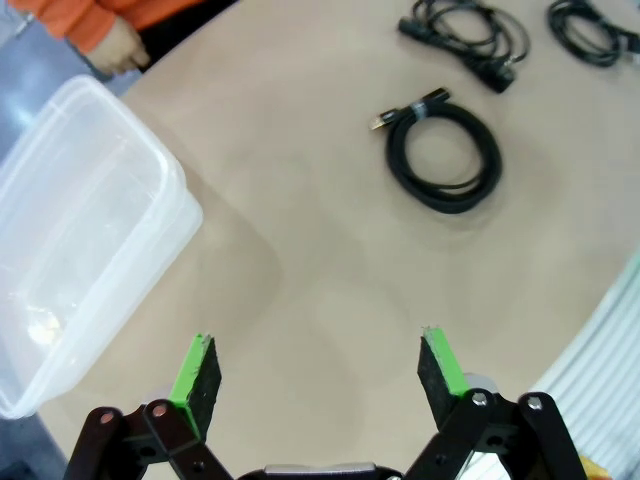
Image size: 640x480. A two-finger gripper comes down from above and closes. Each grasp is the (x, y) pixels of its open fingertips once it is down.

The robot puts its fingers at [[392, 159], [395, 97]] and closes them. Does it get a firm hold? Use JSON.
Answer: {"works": false, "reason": "finger_hits_object"}

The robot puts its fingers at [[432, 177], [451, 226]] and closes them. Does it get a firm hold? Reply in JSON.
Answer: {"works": true}

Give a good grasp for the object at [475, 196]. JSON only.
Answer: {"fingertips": [[383, 184], [419, 165]]}

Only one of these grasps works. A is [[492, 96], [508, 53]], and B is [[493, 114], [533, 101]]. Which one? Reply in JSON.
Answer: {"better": "A", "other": "misses"}

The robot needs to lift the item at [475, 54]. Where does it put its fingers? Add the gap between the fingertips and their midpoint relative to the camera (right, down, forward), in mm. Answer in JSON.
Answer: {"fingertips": [[468, 80], [521, 75]], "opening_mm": 74, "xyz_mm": [205, -196, 353]}

